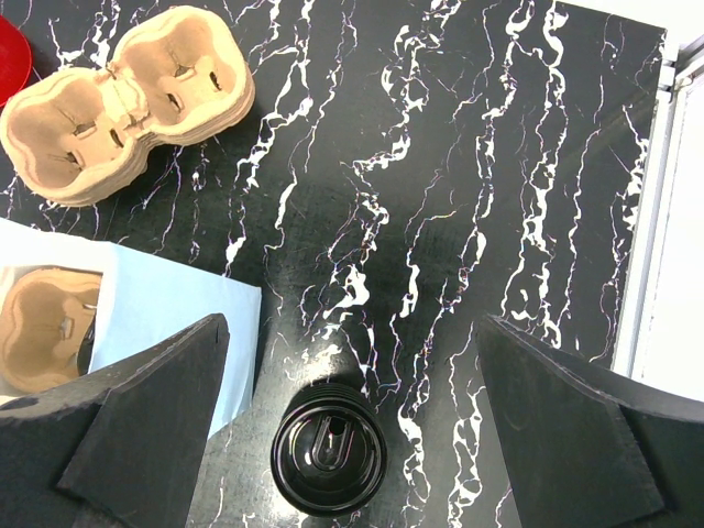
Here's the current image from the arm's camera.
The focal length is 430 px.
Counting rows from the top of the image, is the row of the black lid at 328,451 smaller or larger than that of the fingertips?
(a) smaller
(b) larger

b

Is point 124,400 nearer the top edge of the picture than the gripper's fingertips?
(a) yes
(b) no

b

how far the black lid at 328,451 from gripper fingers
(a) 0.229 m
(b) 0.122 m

a

